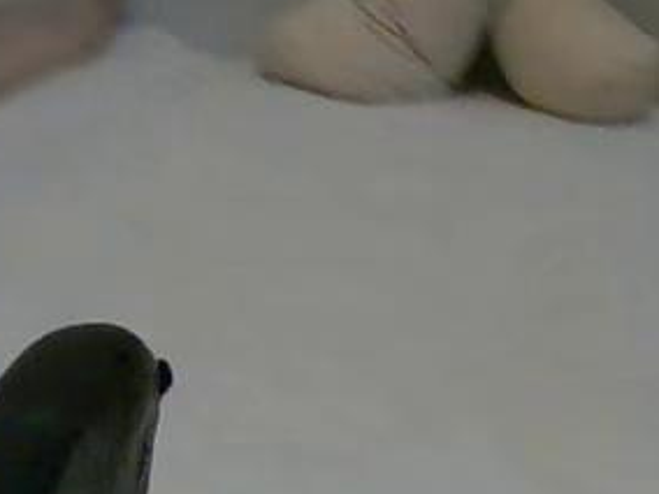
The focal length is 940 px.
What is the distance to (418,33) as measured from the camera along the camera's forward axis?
109.5 cm

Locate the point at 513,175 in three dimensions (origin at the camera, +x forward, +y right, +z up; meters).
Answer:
(0.875, 0.172, 0.067)

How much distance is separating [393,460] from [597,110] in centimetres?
70.8

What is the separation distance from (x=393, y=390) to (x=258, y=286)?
14.5cm

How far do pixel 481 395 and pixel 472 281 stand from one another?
14.9cm

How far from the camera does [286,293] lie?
0.621 metres

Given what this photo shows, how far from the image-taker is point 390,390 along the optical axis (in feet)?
1.697

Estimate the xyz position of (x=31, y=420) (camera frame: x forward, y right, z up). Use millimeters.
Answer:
(79, -25, -14)

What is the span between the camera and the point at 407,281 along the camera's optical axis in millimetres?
650

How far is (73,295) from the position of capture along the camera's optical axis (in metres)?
0.595

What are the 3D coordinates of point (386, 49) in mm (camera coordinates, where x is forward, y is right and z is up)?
(1089, 65, 225)

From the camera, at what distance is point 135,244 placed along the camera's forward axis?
67.7 cm

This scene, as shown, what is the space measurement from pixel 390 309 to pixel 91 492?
1.753ft

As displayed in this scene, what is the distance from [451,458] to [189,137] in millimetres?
530

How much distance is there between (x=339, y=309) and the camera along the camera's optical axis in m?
0.605

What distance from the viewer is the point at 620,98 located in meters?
1.053

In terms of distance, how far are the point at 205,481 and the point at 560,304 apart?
0.984 ft

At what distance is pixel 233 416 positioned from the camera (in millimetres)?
484
